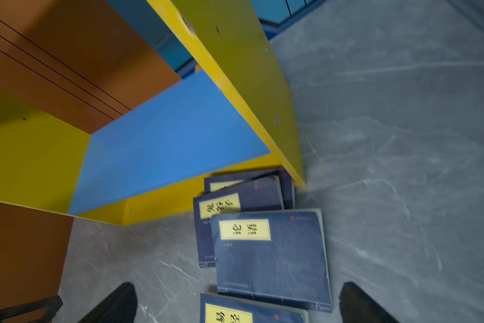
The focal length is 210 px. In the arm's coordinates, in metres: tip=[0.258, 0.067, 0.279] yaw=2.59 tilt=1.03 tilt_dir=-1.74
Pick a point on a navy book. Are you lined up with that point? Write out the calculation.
Navy book: at (270, 251)
Spot straight below the gripper: (332, 284)
Offset right in the image ≈ -0.080 m
Offset up in the image ≈ 0.044 m
Image right, in the arm's axes = (cos(yaw), sin(yaw)) = (cos(2.59), sin(2.59)) = (-0.852, 0.524)
Image up, in the arm's axes = (-sin(yaw), cos(yaw)) = (-0.524, -0.852)
Move = offset right · image right + offset up · image up = -0.080 · (-0.852, 0.524) + 0.044 · (-0.524, -0.852) = (0.045, -0.079) m
Target = tip + move = (0.258, 0.067) + (0.045, -0.079) = (0.303, -0.012) m
Length of the move = √(0.045² + (-0.079)²) = 0.091 m
Lined up (within 0.02 m)? 0.091 ≥ 0.02, so no
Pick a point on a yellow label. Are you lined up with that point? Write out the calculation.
Yellow label: at (234, 320)
Spot straight below the gripper: (332, 284)
Offset right in the image ≈ -0.155 m
Offset up in the image ≈ -0.047 m
Image right, in the arm's axes = (cos(yaw), sin(yaw)) = (cos(2.59), sin(2.59)) = (-0.852, 0.524)
Image up, in the arm's axes = (-sin(yaw), cos(yaw)) = (-0.524, -0.852)
Move = offset right · image right + offset up · image up = -0.155 · (-0.852, 0.524) + (-0.047) · (-0.524, -0.852) = (0.157, -0.041) m
Target = tip + move = (0.258, 0.067) + (0.157, -0.041) = (0.415, 0.026) m
Length of the move = √(0.157² + (-0.041)²) = 0.162 m
Lined up (within 0.02 m)? 0.162 ≥ 0.02, so no
